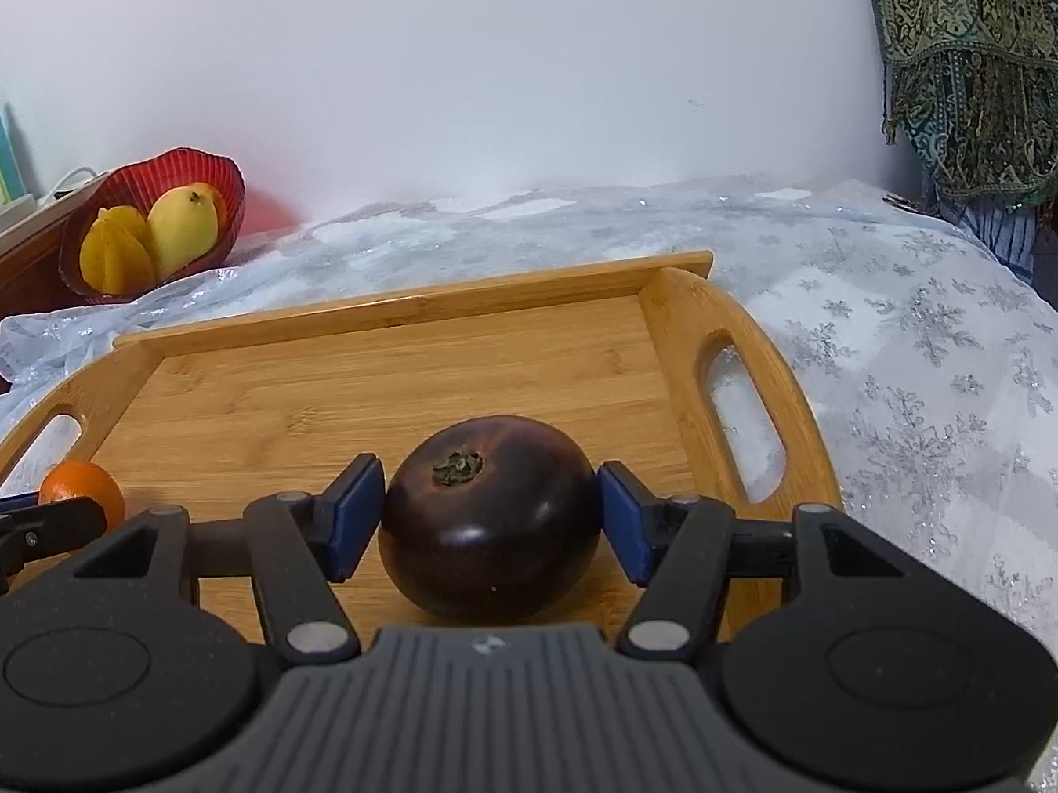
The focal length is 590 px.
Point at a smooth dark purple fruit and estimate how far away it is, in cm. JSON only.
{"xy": [490, 520], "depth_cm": 11.9}
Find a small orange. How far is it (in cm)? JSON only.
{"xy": [73, 478], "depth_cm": 19.0}
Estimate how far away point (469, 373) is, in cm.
26.7
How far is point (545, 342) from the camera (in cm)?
27.6
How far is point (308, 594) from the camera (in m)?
0.066
